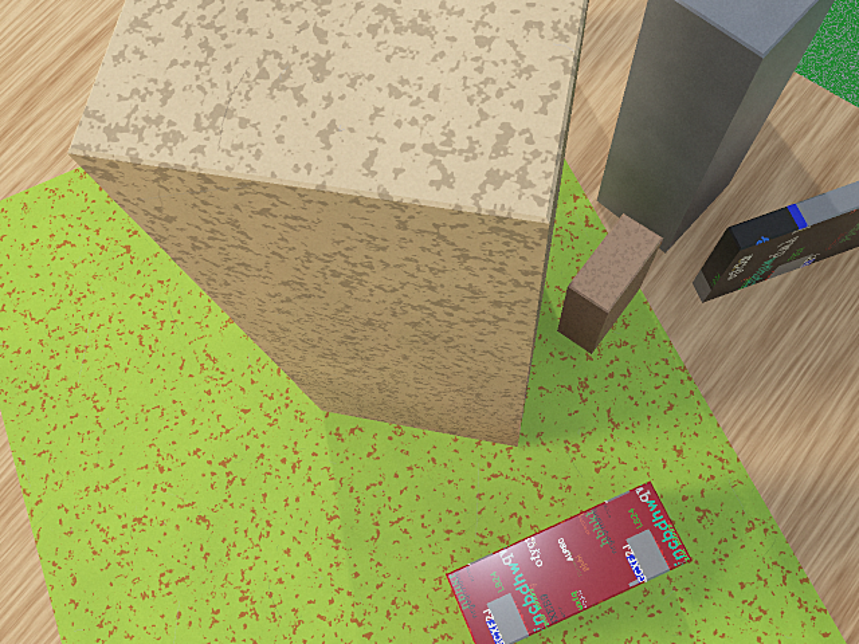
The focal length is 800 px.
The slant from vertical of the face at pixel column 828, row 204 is 90 degrees.
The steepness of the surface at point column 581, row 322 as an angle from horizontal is 90 degrees.
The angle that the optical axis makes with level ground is 71 degrees.
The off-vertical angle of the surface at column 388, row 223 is 0 degrees.
